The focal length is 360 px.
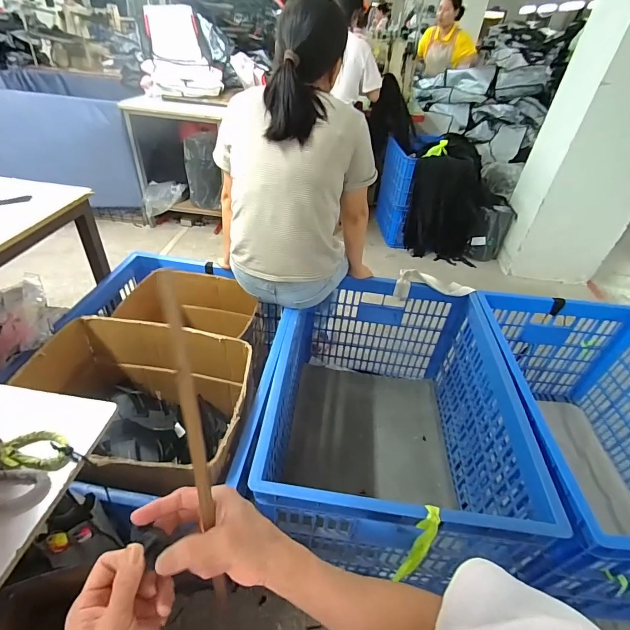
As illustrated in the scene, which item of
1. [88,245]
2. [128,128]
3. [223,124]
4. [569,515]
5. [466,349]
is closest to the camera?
[569,515]

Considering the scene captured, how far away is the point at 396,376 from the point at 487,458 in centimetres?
58.8

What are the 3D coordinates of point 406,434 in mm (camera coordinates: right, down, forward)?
(326, 423, 1270)

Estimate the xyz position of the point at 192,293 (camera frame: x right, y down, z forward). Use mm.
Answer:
(-430, -76, 1259)

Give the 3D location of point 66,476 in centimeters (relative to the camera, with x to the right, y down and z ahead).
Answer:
(-34.2, 22.3, 49.3)

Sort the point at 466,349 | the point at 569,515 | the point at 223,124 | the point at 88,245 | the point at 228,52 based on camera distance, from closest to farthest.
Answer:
the point at 569,515, the point at 223,124, the point at 88,245, the point at 466,349, the point at 228,52

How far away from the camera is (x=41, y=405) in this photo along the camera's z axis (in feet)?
1.909

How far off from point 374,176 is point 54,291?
168.1 cm

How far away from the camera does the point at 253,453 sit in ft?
2.461

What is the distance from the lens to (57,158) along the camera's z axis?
86.28 inches

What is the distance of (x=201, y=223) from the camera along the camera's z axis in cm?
245.1

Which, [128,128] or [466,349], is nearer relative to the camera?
[466,349]

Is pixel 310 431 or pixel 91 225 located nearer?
pixel 91 225

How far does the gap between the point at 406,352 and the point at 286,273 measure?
0.721 meters

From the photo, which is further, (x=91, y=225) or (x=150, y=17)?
(x=150, y=17)

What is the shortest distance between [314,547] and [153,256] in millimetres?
1059

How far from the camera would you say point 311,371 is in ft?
4.902

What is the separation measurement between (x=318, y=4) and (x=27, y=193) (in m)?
0.889

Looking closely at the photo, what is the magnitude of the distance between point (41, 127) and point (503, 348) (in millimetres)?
2666

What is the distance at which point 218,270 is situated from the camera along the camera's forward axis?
127.2 cm

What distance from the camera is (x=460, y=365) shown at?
128.2 cm

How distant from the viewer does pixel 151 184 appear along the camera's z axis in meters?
2.258

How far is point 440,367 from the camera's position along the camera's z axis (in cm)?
143.5
